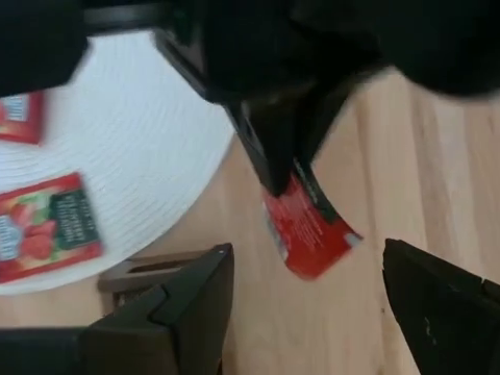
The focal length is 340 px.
How far is the red strawberry sachet seen at <36, 218> from the end effector fingertips (meters)?
0.233
